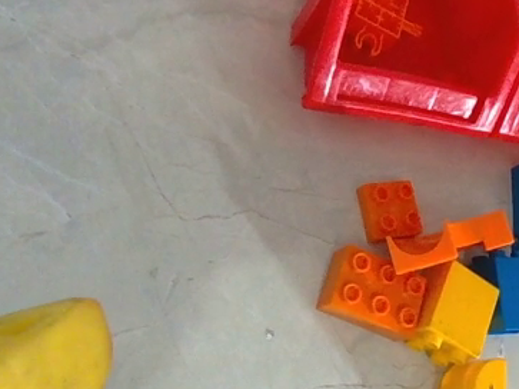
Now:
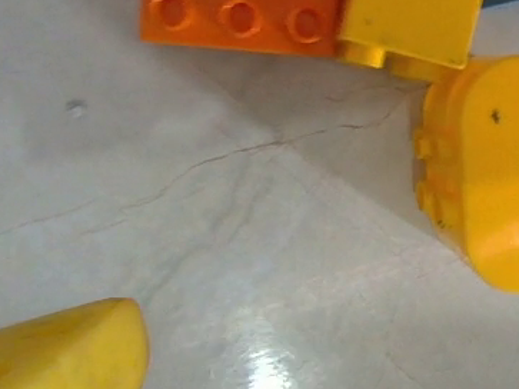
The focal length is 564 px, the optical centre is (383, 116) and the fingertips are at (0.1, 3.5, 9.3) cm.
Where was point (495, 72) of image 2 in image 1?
[492, 364]
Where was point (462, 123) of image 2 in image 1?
[475, 388]
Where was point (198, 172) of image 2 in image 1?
out of view
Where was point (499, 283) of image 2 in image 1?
out of view
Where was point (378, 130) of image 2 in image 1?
out of view
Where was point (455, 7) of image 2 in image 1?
[478, 325]
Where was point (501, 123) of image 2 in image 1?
out of view
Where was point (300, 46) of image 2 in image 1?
[402, 328]
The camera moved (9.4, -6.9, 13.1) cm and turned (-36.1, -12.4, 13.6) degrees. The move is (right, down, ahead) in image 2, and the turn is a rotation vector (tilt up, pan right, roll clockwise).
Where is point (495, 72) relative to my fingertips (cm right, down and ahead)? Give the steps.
In image 1: (492, 364)
Lens distortion: small
Without the rotation = (492, 364) rotated by (36.1, 12.4, -13.6) degrees = (634, -50)
Shift in x = 634 - 495 = 139 px
Pixels from centre = 634 - 383 = 251 px
Depth = (focal length × move right - pixels from centre × move ahead) / shift = (564 × 9.4 - 251 × 13.1) / 139 = (5301.6 - 3288.1) / 139 = 2013.5 / 139 = 14.5 cm
Right of the camera = (x - centre x) × depth / focal length = (495 - 383) × 14.5 / 564 = 2.9 cm
Down from the camera = (y - centre y) × depth / focal length = (72 - 116) × 14.5 / 564 = -1.1 cm
From the fingertips = (right, down, depth) - fingertips = (2.9, -1.1, 14.5) - (0.1, 3.5, 9.3) = (2.8, -4.6, 5.2) cm
Between the fingers? no
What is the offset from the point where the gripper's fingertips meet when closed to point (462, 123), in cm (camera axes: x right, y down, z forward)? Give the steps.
In image 1: (475, 388)
Lens distortion: small
Without the rotation = (475, 388) rotated by (36.1, 12.4, -13.6) degrees = (617, -24)
Shift in x = 617 - 462 = 155 px
Pixels from centre = 617 - 383 = 234 px
Depth = (focal length × move right - pixels from centre × move ahead) / shift = (564 × 9.4 - 234 × 13.1) / 155 = (5301.6 - 3065.4) / 155 = 2236.2 / 155 = 14.4 cm
Right of the camera = (x - centre x) × depth / focal length = (462 - 383) × 14.4 / 564 = 2.0 cm
Down from the camera = (y - centre y) × depth / focal length = (123 - 116) × 14.4 / 564 = 0.2 cm
From the fingertips = (right, down, depth) - fingertips = (2.0, 0.2, 14.4) - (0.1, 3.5, 9.3) = (1.9, -3.3, 5.1) cm
Between the fingers? no
